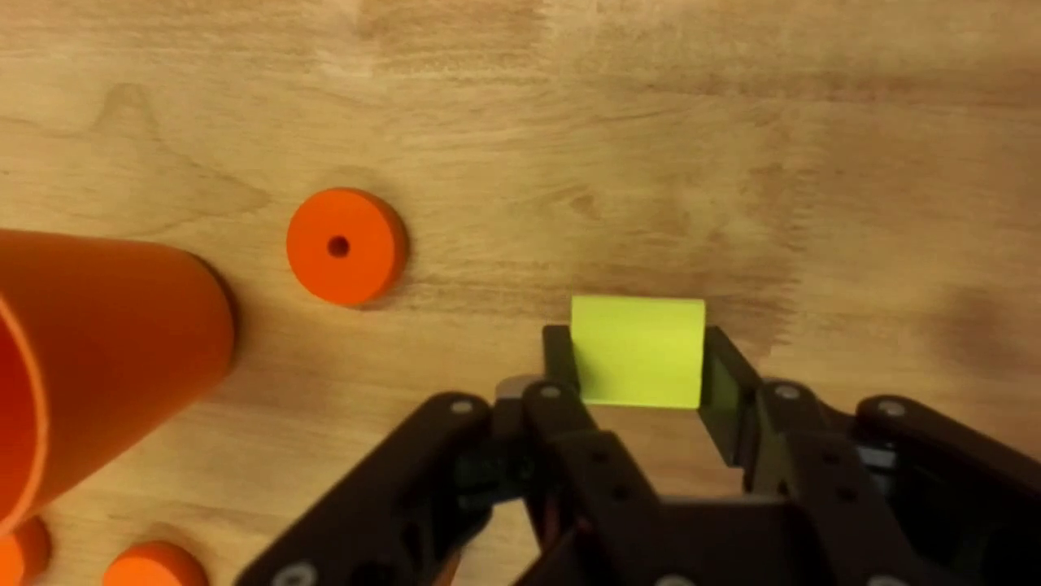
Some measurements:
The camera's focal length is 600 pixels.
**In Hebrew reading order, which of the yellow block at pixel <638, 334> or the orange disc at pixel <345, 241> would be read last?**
the orange disc

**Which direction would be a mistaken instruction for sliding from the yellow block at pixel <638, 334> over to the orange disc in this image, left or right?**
right

